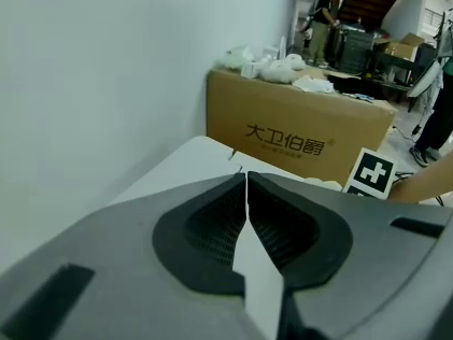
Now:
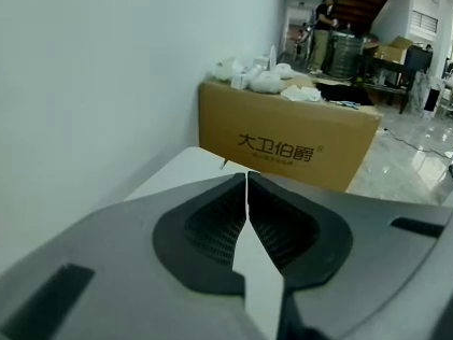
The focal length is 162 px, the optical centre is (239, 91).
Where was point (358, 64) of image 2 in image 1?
[368, 59]
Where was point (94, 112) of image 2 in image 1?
[98, 96]
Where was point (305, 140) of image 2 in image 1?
[315, 133]
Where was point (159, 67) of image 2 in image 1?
[168, 51]
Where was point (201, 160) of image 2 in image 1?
[207, 151]
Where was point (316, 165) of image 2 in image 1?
[326, 159]
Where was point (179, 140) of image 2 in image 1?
[186, 127]
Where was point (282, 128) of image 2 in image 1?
[293, 120]
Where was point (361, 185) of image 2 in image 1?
hidden
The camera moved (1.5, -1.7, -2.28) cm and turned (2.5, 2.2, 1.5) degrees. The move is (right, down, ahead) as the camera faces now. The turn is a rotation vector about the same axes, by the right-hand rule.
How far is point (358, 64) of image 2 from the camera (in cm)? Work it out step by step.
Same point in image 1: (368, 59)
Lens distortion: too large to triangulate
Depth ≈ 266.7 cm
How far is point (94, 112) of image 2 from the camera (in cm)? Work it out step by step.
Same point in image 1: (98, 96)
Lens distortion: too large to triangulate
Depth ≈ 30.0 cm
